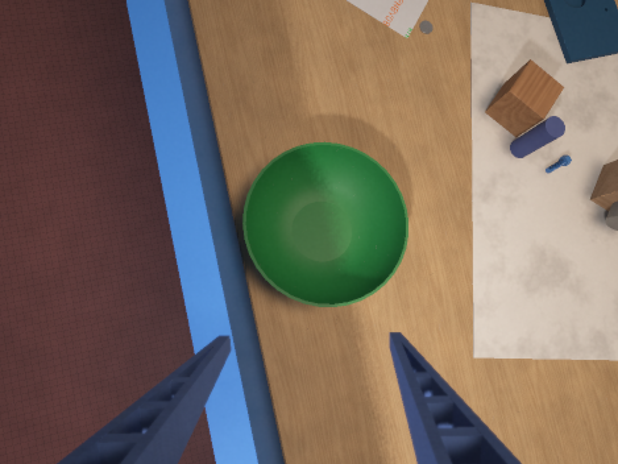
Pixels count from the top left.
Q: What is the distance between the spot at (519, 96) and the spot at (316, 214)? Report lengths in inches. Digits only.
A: 10.8
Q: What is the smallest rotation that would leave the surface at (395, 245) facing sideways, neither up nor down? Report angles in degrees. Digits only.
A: 24
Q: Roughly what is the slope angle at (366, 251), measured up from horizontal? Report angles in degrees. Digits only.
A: 38
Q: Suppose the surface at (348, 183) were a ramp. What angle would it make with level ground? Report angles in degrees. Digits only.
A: 42
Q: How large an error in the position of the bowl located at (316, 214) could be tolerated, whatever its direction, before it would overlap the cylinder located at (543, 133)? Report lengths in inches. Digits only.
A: 7.4
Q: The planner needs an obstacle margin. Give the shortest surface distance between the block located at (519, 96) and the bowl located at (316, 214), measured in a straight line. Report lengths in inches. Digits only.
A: 7.3
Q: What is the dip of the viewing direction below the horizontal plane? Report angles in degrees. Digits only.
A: 78
